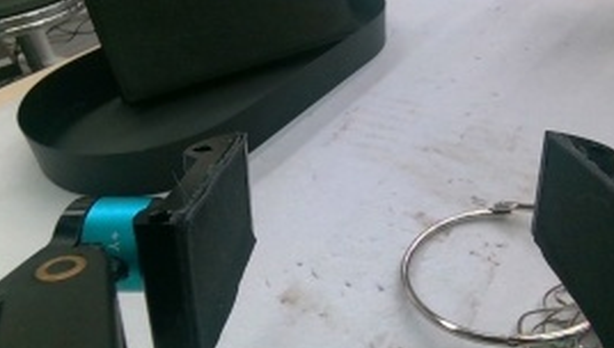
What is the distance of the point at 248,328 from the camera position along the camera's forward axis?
0.203m

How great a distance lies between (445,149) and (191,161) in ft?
0.690

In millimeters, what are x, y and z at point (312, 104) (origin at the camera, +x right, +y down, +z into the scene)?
(5, -48, 337)

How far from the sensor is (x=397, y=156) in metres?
0.281

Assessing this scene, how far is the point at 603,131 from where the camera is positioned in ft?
0.918

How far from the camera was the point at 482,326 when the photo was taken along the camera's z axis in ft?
0.623

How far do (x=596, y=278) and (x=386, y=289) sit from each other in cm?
13.2

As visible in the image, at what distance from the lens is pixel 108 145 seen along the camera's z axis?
0.323 meters

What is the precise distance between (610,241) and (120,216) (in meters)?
0.082

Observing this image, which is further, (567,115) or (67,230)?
(567,115)

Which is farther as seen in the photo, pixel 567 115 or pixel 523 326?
pixel 567 115

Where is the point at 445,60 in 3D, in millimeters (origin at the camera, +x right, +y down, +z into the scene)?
(106, -87, 370)

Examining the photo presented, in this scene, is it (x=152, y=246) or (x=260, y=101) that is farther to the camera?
(x=260, y=101)

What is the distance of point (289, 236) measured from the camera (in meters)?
0.242

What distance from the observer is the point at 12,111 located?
1.243 ft

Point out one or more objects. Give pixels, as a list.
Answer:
- ring (461, 275)

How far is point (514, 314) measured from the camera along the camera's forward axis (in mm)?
192

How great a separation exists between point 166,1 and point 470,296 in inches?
11.08
